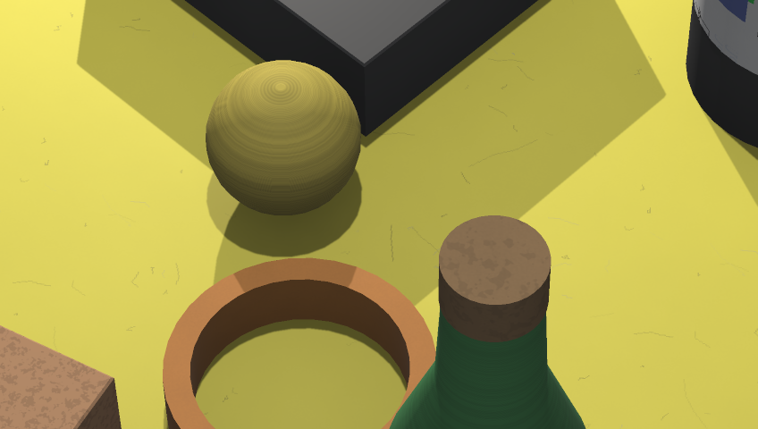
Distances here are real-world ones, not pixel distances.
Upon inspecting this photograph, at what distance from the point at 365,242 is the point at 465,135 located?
0.06 m

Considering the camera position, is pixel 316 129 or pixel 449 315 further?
pixel 316 129

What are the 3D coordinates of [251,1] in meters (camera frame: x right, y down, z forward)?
(-0.048, -0.080, 1.118)

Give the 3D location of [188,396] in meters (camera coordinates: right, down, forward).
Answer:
(-0.065, 0.062, 1.016)

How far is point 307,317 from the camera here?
106.4 cm

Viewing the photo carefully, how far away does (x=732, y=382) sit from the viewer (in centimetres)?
104.6

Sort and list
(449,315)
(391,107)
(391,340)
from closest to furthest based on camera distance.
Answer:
(449,315) < (391,340) < (391,107)

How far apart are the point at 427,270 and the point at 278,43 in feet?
0.36

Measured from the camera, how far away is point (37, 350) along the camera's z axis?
3.207 feet

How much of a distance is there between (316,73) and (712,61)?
14.9 centimetres

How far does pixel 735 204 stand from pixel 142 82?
230mm

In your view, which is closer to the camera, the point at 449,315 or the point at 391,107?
the point at 449,315

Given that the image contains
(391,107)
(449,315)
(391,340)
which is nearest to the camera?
(449,315)

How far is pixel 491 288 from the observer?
0.79m

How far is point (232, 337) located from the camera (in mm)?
1057

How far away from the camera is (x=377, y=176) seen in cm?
110.5

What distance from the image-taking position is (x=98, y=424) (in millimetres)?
975

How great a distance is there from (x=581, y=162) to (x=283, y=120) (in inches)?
4.87

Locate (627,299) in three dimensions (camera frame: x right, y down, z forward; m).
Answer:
(0.090, 0.031, 1.069)

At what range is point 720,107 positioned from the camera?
1110mm

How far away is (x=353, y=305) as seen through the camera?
1.05 metres

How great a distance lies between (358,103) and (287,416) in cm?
13.2
